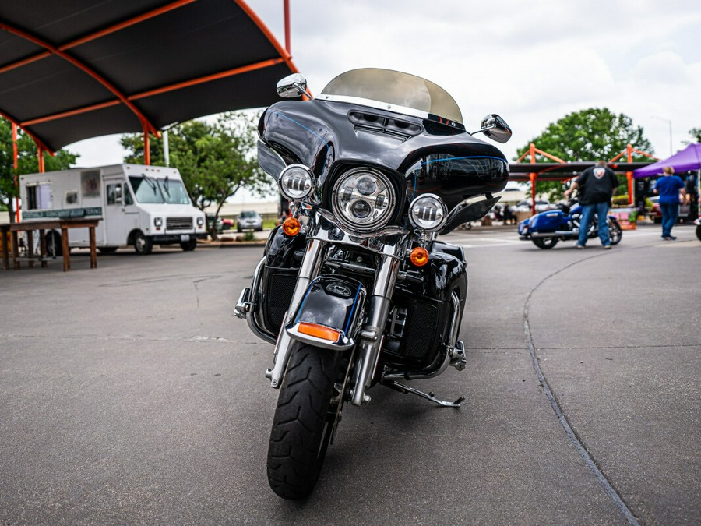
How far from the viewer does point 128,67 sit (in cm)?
1452

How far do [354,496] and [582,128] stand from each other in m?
69.5

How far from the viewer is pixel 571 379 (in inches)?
145

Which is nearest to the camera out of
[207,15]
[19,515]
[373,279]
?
[19,515]

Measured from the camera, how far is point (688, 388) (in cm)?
340

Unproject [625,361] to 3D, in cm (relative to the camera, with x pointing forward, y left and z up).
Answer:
(402, -192, -69)

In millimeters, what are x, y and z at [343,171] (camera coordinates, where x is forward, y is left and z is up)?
(2479, 28, 395)

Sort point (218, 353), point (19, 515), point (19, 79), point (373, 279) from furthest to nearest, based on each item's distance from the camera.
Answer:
point (19, 79) > point (218, 353) > point (373, 279) > point (19, 515)

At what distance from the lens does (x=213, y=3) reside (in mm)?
11344

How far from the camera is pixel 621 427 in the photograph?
2.89 meters

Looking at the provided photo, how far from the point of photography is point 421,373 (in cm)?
278

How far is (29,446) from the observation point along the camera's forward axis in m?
2.77

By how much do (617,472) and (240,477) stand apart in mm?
1577

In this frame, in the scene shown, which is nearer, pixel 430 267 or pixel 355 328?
pixel 355 328

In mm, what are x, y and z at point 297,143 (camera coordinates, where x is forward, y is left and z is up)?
(2707, 250, 559)

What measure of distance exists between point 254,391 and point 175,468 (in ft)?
3.47

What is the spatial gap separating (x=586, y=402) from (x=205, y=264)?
10.3m

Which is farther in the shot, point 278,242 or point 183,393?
point 183,393

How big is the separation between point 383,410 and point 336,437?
0.47 meters

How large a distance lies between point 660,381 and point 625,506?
1.69 metres

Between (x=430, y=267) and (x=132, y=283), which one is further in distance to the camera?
(x=132, y=283)

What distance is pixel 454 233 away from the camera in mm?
24219

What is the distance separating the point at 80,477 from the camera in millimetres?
2449
